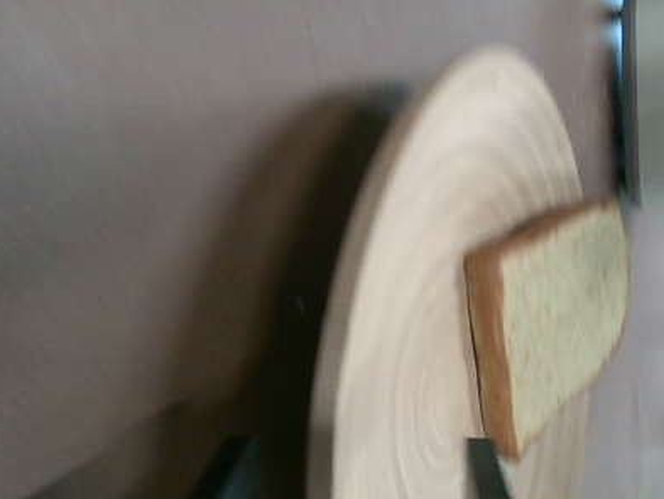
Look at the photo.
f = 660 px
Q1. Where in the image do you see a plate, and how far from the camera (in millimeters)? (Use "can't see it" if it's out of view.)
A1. (396, 394), 258 millimetres

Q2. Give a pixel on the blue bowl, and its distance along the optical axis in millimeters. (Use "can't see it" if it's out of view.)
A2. can't see it

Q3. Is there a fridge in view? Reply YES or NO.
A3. NO

